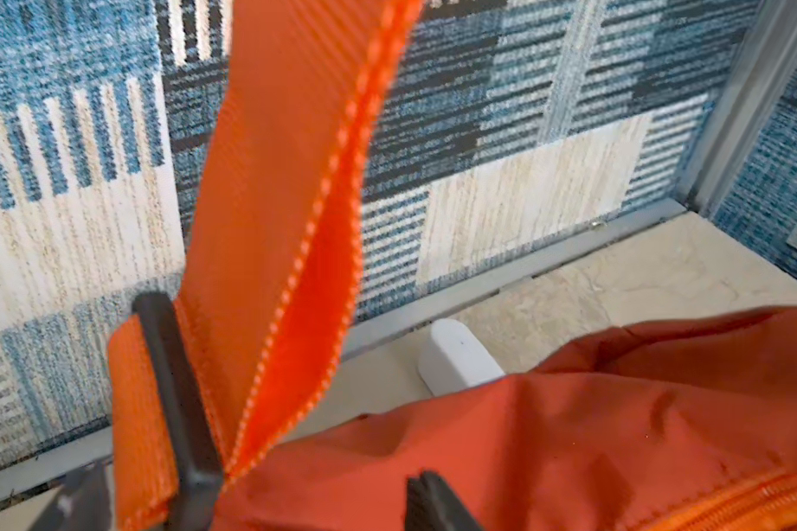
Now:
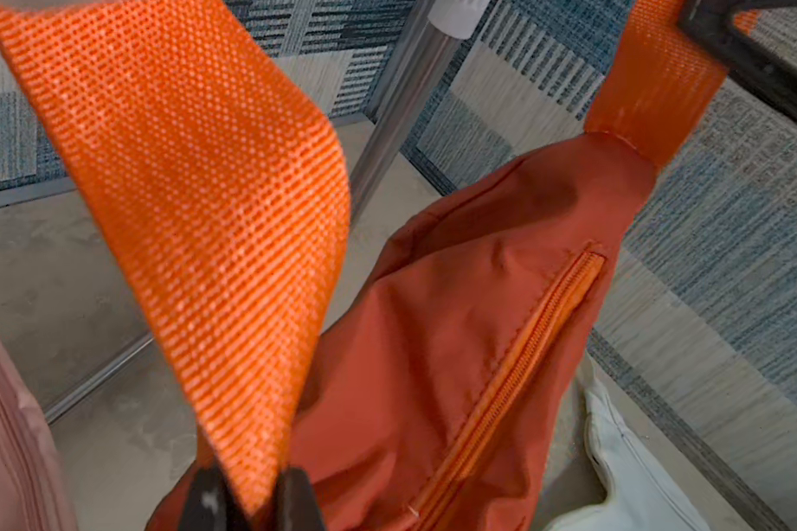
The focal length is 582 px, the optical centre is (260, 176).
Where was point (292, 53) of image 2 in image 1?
[557, 136]
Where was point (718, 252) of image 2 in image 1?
out of view
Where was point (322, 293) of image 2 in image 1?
moved
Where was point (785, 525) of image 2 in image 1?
out of view
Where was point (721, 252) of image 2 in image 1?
out of view
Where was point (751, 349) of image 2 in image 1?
out of view
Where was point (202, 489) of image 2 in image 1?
on the gripper
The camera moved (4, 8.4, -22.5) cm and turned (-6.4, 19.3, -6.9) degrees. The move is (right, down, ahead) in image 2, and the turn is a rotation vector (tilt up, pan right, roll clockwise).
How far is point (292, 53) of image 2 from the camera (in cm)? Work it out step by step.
Match in image 1: (557, 136)
Lens distortion: small
Corrected for the turn = (557, 136) rotated by (6.4, -19.3, 6.9) degrees = (347, 99)
Disparity in x = 347 - 292 = 55 px
Pixels from centre = 347 - 260 = 87 px
Depth = (focal length · move right - pixels from centre · move ahead) / disparity = (582 · 4 - 87 · (-22.5)) / 55 = (2328 - (-1957.5)) / 55 = 4285.5 / 55 = 77.9 cm
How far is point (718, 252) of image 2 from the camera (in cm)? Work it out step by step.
Match in image 1: out of view, so can't triangulate
Estimated depth ≈ 64.6 cm
